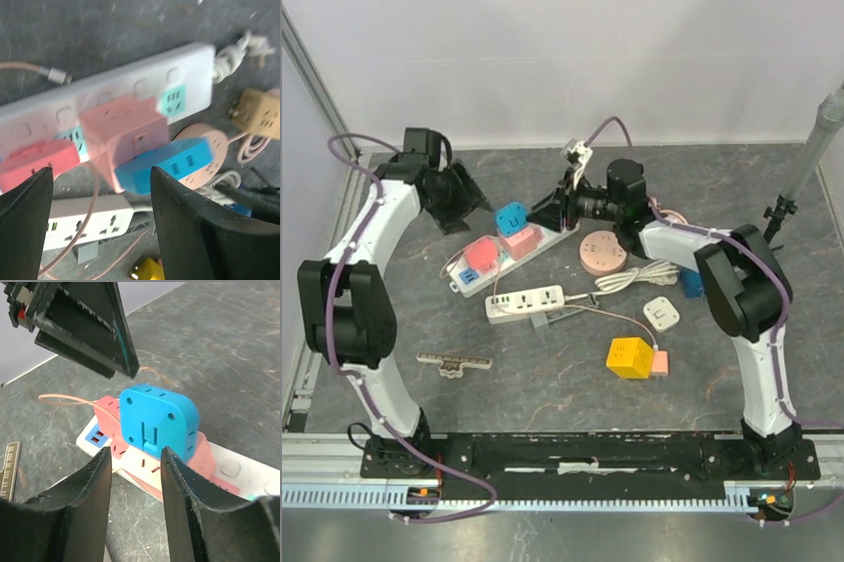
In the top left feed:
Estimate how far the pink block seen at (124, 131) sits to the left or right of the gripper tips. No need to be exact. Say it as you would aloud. two centimetres to the right
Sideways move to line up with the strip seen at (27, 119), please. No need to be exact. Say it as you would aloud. six centimetres to the left
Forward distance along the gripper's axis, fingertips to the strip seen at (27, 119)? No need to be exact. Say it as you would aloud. seven centimetres
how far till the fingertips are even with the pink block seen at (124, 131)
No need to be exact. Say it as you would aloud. five centimetres
